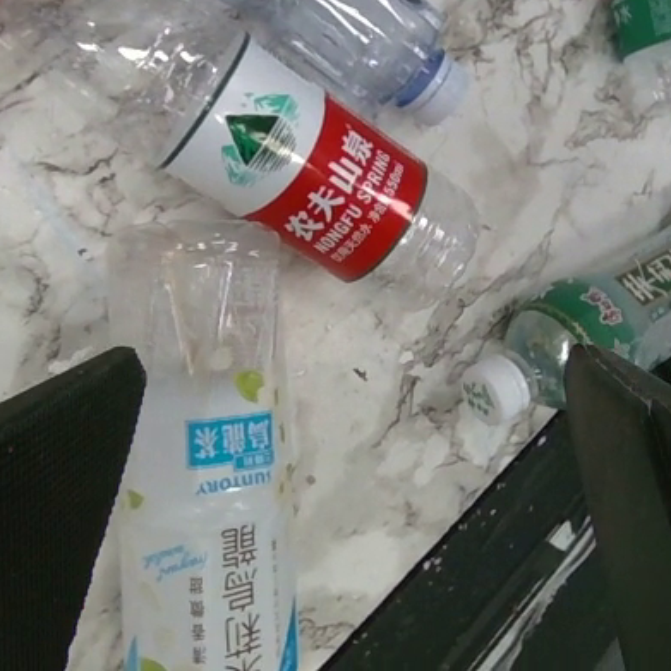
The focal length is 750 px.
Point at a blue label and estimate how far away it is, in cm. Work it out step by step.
Location: (232, 443)
Opposite edges: (188, 446), (272, 440)
Apparent size = √((272 − 188)² + (446 − 440)²) = 84 px
Actual size ≈ 2.9 cm
Distance from the camera = focal length × actual size / apparent size = 750 × 2.9 / 84 = 25.9 cm
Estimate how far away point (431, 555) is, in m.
0.368
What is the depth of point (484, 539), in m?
0.383
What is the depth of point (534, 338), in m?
0.356
